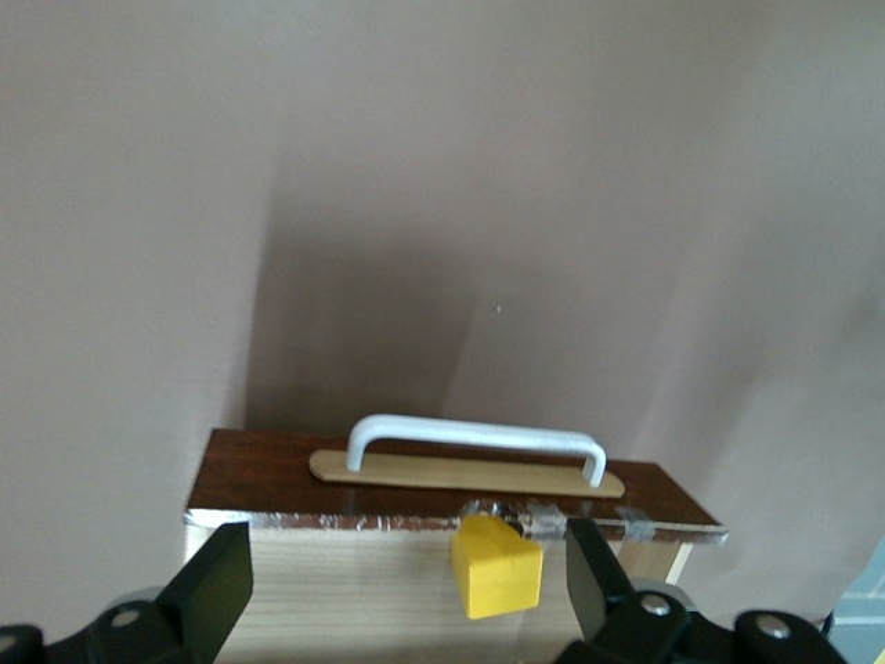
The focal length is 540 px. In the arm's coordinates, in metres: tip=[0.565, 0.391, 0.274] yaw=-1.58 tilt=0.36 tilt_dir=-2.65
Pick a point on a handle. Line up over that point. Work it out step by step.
Handle: at (404, 428)
Where the gripper would land: (363, 265)
Offset right in the image ≈ 0.011 m
Offset up in the image ≈ -0.052 m
Image right, in the arm's axes = (cos(yaw), sin(yaw)) = (cos(-1.58), sin(-1.58)) = (-0.009, -1.000)
Image up, in the arm's axes = (-sin(yaw), cos(yaw)) = (1.000, -0.009)
Move = offset right × image right + offset up × image up = 0.011 × (-0.009, -1.000) + (-0.052) × (1.000, -0.009) = (-0.052, -0.011) m
Goal = tip + move = (0.565, 0.391) + (-0.052, -0.011) = (0.513, 0.380) m
Length of the move = √((-0.052)² + (-0.011)²) = 0.053 m
Lined up already (within 0.02 m)? 0.053 ≥ 0.02, so no
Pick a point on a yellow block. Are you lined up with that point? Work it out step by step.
Yellow block: at (495, 566)
Where the gripper would land: (363, 265)
Offset right in the image ≈ 0.060 m
Offset up in the image ≈ -0.141 m
Image right, in the arm's axes = (cos(yaw), sin(yaw)) = (cos(-1.58), sin(-1.58)) = (-0.009, -1.000)
Image up, in the arm's axes = (-sin(yaw), cos(yaw)) = (1.000, -0.009)
Move = offset right × image right + offset up × image up = 0.060 × (-0.009, -1.000) + (-0.141) × (1.000, -0.009) = (-0.142, -0.059) m
Goal = tip + move = (0.565, 0.391) + (-0.142, -0.059) = (0.423, 0.332) m
Length of the move = √((-0.142)² + (-0.059)²) = 0.154 m
Lined up (within 0.02 m)? 0.154 ≥ 0.02, so no
